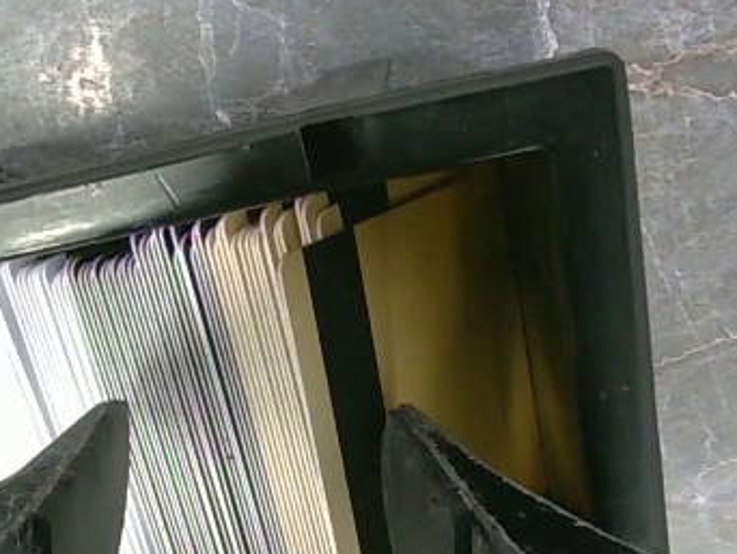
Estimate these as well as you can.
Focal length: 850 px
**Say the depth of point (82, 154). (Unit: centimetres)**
18.7 cm

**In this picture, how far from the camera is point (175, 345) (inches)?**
5.6 in

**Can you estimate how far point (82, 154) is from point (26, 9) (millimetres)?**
33 mm

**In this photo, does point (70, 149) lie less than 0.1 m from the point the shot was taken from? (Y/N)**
N

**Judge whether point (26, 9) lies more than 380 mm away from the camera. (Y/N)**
N

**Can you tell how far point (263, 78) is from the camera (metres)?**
0.181 m

